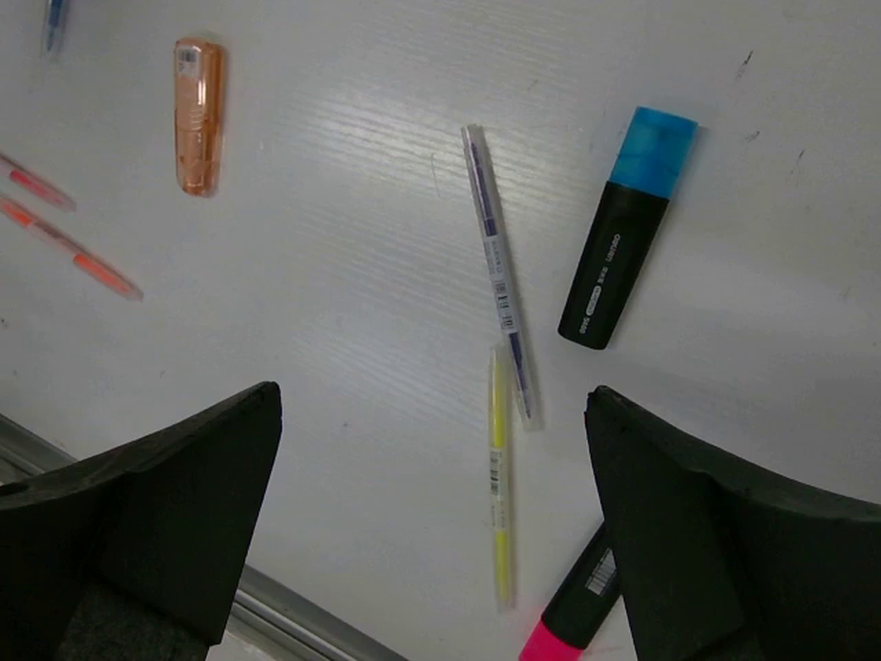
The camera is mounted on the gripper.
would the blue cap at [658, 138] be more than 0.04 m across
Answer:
no
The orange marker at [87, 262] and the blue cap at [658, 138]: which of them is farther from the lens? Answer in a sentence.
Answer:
It's the orange marker.
